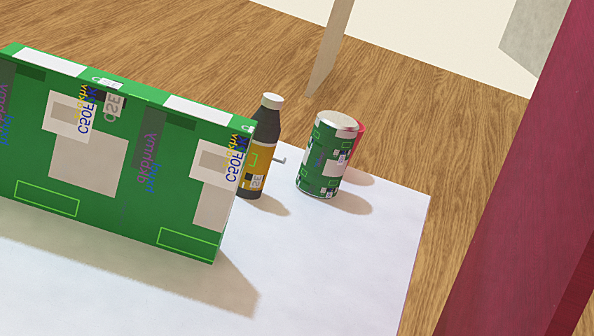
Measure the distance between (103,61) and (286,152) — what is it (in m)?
2.866

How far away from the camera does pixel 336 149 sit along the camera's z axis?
4.769 ft

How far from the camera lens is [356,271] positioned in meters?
1.313

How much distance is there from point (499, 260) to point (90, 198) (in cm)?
51.2

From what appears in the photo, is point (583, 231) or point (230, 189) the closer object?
point (583, 231)

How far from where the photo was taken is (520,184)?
129.7 centimetres

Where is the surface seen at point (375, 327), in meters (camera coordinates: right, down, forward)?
(0.095, 0.193, 1.195)

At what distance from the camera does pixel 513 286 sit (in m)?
1.053

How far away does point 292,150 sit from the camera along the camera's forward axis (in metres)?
1.633

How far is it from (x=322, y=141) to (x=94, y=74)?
1.320 ft

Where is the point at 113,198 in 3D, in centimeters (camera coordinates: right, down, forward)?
(-22.2, 3.7, 119.6)

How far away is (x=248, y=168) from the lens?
4.576 feet

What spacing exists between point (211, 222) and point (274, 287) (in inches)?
4.43

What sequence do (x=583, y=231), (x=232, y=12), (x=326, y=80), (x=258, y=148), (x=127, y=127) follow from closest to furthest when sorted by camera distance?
(x=583, y=231) → (x=127, y=127) → (x=258, y=148) → (x=326, y=80) → (x=232, y=12)

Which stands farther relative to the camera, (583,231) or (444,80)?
(444,80)

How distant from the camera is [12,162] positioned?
3.921 ft

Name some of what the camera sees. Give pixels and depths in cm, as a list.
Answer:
- bottle (261, 147): 138.1 cm

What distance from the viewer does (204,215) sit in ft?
3.903
